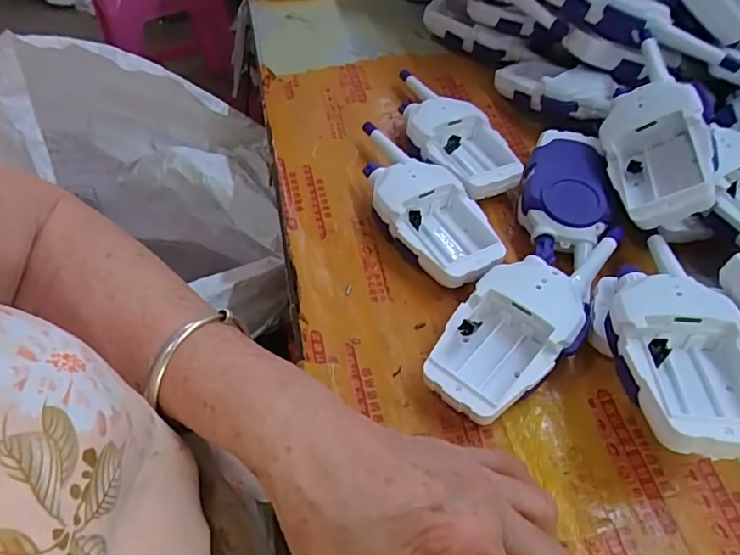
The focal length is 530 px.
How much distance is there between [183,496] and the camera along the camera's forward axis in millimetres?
230

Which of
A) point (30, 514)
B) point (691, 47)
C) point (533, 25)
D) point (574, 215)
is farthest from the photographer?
point (533, 25)

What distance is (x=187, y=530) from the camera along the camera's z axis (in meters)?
0.23

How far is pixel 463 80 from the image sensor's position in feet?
1.72

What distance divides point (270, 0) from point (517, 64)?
30.4 centimetres

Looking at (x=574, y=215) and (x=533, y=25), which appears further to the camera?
(x=533, y=25)

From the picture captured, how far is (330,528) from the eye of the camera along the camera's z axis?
0.19m

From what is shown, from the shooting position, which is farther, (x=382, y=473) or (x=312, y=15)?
(x=312, y=15)

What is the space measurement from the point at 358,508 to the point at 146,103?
0.51 m

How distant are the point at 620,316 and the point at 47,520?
0.27m

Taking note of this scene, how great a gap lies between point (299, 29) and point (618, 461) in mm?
530

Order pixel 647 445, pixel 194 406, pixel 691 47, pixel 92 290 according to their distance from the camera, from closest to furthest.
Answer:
pixel 194 406 → pixel 92 290 → pixel 647 445 → pixel 691 47

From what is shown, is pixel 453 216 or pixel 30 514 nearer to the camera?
pixel 30 514

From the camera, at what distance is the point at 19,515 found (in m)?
0.14

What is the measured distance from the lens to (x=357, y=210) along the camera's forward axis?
1.324 feet

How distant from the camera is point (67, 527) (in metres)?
0.15

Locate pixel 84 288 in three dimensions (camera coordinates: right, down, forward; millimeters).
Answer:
(-142, 5, 261)

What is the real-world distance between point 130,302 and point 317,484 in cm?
13.2

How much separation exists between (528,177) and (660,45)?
164 millimetres

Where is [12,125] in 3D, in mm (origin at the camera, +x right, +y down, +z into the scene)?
(-280, -119, 413)

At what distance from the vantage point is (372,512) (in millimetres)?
190

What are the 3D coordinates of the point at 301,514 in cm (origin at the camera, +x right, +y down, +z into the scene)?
(-2.5, 8.8, 19.7)

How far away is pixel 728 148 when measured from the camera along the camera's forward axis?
358 mm
